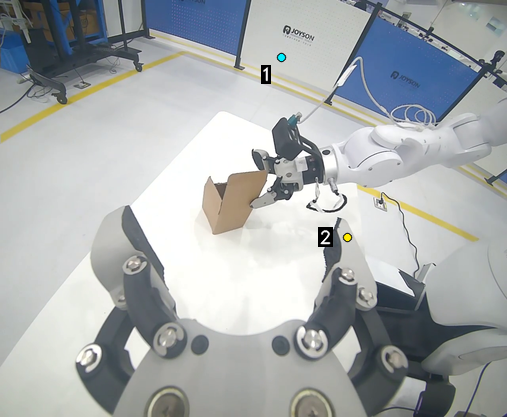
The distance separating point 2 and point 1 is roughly 3.27 m.
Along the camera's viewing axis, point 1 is 2.52 m out.
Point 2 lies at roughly 0.10 m from the camera.
